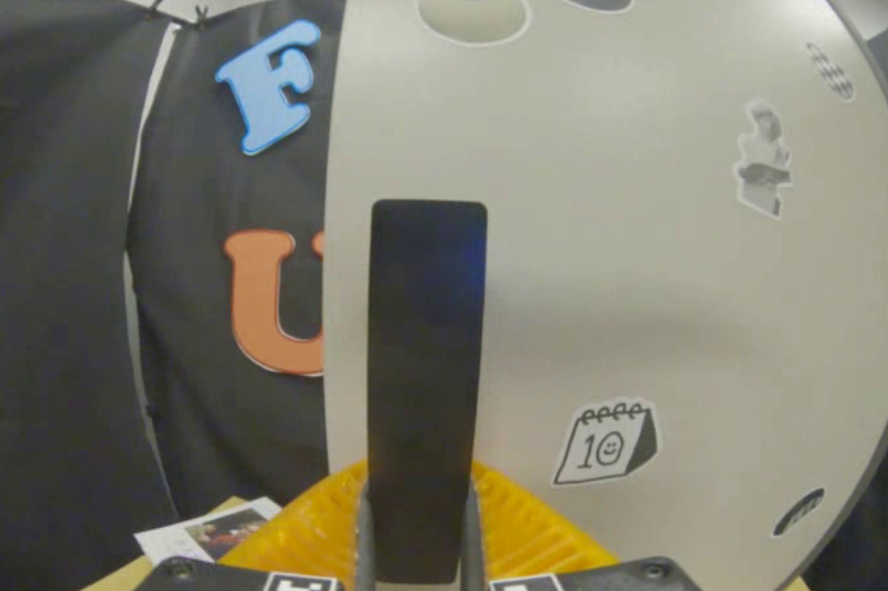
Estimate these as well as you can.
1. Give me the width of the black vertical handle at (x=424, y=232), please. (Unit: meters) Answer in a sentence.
Width-wise, the black vertical handle at (x=424, y=232) comes in at 0.032 m.
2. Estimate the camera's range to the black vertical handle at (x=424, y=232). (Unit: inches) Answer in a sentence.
From where the picture was taken, the black vertical handle at (x=424, y=232) is about 4.6 in away.
